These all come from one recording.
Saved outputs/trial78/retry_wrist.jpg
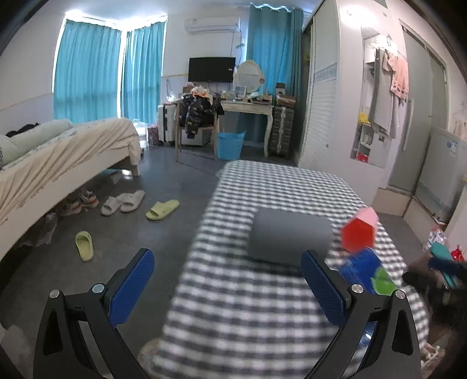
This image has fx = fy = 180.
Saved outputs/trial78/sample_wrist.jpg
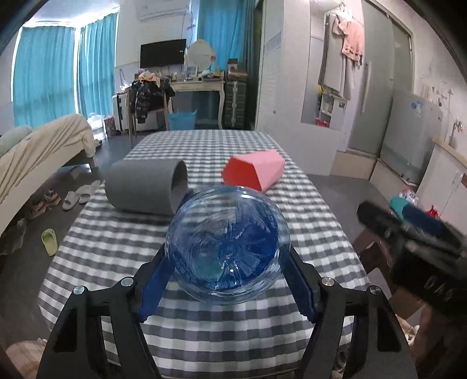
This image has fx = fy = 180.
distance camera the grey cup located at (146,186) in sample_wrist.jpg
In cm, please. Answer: 19 cm
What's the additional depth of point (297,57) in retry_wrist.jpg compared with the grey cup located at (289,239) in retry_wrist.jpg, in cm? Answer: 165 cm
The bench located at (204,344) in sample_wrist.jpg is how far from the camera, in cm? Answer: 11 cm
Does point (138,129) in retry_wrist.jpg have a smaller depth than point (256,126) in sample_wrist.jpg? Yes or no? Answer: no
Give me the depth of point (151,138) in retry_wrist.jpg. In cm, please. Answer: 262 cm
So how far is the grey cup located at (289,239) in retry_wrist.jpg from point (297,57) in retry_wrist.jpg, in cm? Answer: 285 cm
